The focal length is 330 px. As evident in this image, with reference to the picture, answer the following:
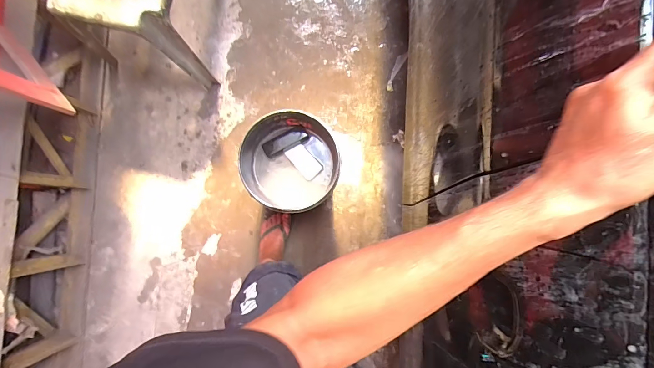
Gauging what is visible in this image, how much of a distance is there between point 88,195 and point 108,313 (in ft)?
1.49

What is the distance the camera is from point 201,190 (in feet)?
4.14

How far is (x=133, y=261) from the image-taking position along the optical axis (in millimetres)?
1232

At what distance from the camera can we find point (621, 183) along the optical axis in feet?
0.67

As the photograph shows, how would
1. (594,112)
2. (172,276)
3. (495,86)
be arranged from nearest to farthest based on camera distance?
(594,112), (495,86), (172,276)

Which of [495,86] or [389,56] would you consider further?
[389,56]

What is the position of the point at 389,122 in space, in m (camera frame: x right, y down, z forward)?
(0.237, -0.234, 1.268)

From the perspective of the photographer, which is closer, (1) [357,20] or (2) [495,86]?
(2) [495,86]

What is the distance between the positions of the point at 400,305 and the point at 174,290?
1205 mm

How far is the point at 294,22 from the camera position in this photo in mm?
1279

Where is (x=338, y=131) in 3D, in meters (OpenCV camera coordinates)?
(0.044, -0.198, 1.252)

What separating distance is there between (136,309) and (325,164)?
0.96m

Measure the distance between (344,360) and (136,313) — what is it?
1363mm

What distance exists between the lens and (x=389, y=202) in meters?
1.26

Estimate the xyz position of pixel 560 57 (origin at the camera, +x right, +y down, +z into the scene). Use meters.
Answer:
(0.232, -0.125, 0.329)

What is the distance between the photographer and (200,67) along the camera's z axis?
1.15 meters

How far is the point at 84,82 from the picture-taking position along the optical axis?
1262mm

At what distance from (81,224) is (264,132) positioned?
2.445ft

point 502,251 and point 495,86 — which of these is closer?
point 502,251

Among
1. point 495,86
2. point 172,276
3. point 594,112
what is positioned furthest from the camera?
point 172,276

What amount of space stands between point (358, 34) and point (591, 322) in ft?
4.00

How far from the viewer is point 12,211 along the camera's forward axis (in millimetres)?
942

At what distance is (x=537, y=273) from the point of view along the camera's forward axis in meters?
0.34
